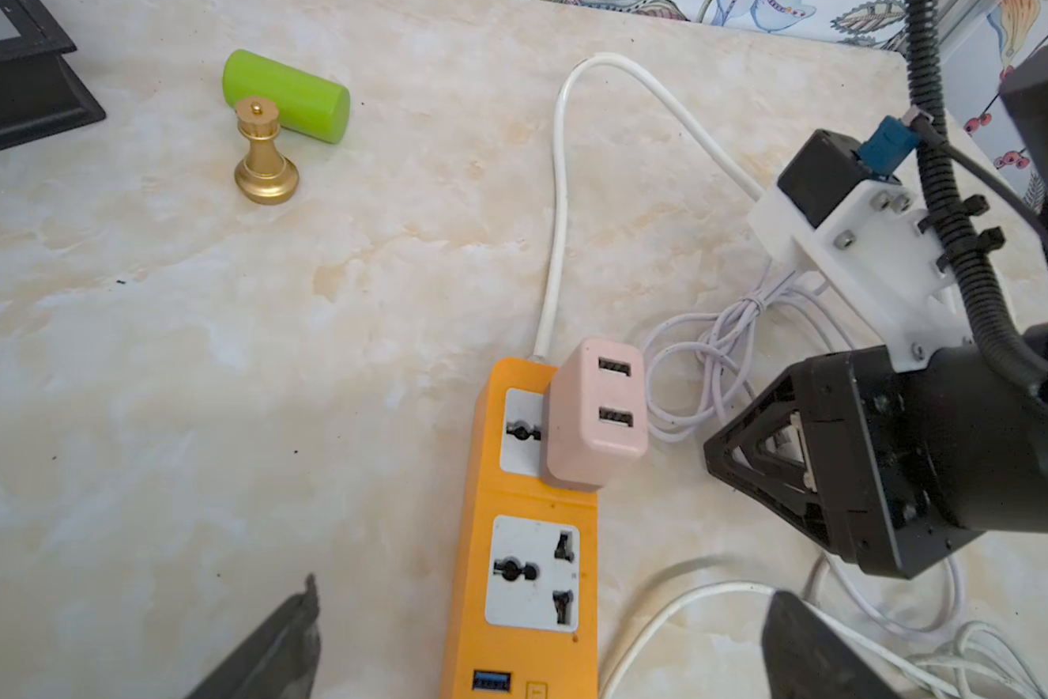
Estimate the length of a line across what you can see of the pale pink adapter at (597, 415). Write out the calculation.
True span ≈ 5.1 cm
Endpoints: (590, 489), (605, 340)
Apparent span = √((605 - 590)² + (489 - 340)²) = 150 px
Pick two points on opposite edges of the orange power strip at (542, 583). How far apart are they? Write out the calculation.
True span ≈ 5.1 cm
Endpoints: (453, 583), (597, 584)
Apparent span = √((597 - 453)² + (584 - 583)²) = 144 px
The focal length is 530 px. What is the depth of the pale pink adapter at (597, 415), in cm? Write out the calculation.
Depth = focal length × true span / apparent span = 530 × 5.1 / 150 = 18.0 cm
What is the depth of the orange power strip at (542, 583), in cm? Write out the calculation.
Depth = focal length × true span / apparent span = 530 × 5.1 / 144 = 18.8 cm
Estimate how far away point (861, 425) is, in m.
0.167
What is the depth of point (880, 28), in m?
0.634
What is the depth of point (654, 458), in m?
0.263
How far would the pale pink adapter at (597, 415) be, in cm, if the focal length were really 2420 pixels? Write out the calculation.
Depth = focal length × true span / apparent span = 2420 × 5.1 / 150 = 82.3 cm
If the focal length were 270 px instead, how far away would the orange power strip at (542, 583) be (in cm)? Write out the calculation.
Depth = focal length × true span / apparent span = 270 × 5.1 / 144 = 9.6 cm
